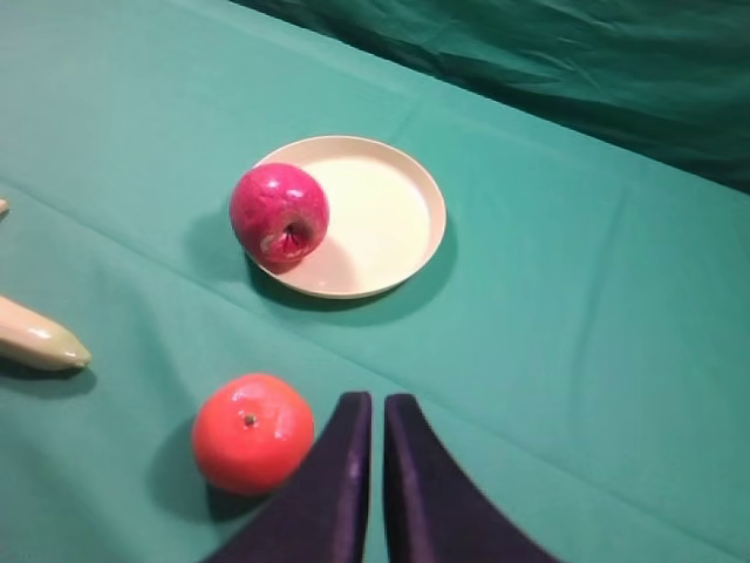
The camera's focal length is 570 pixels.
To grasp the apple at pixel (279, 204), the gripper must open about 7.4 centimetres.
